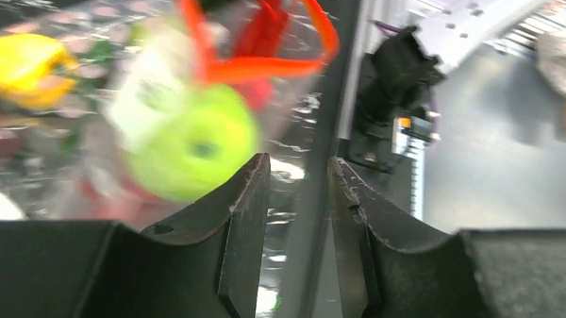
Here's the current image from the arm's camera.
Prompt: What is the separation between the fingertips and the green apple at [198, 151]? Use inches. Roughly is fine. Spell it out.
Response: Three inches

